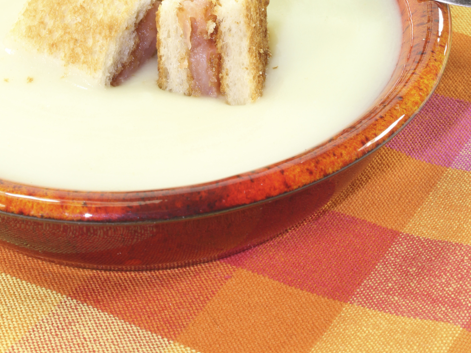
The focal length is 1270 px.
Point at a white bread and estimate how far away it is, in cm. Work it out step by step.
Pixel: (84, 15)
Opposite edges: (15, 23), (152, 5)
Size in the image = sqrt((152 - 15)^2 + (23 - 5)^2) = 138 px
Real size ≈ 3.8 cm
Depth = focal length * real size / size in the image = 1270 * 3.8 / 138 = 35.0 cm
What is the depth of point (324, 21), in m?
0.370
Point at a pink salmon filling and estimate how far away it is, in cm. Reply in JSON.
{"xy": [203, 35], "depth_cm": 34.5}
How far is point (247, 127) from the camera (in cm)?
33.2
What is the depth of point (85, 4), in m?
0.354
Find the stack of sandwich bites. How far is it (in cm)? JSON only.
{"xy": [156, 9], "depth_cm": 36.0}
